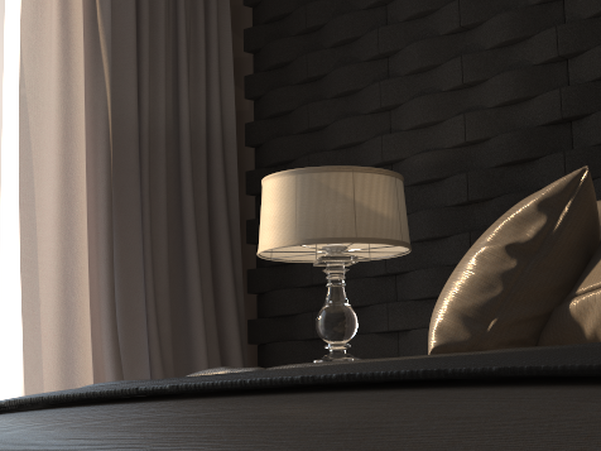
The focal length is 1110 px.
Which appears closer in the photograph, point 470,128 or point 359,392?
point 359,392

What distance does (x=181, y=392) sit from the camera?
146cm

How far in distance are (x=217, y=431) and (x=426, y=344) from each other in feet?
8.76

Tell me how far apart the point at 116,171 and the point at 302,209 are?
48.1 inches

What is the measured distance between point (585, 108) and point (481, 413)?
2553mm

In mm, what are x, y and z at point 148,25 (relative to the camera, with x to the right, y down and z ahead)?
(-577, -770, 4388)

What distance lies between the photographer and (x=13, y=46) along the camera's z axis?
13.1 feet

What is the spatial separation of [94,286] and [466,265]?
218 centimetres

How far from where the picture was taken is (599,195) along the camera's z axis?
323 centimetres

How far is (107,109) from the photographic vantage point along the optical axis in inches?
163

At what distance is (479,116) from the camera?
3611 millimetres

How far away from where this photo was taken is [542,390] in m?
0.94

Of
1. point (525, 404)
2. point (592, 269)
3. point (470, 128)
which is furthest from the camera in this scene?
point (470, 128)

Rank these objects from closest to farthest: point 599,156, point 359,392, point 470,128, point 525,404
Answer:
point 525,404, point 359,392, point 599,156, point 470,128

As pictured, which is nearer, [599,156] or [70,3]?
[599,156]

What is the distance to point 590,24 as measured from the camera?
3304mm

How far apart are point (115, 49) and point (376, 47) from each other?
1.00 meters

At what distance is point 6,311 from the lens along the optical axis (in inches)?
151

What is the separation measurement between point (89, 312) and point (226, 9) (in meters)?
1.50

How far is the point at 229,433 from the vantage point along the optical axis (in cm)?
107

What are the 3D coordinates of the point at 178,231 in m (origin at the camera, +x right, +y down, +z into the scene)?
(-0.46, 0.02, 4.41)

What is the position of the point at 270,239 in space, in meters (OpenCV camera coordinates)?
(-0.08, 0.04, 3.27)

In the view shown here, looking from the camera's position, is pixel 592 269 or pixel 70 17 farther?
pixel 70 17
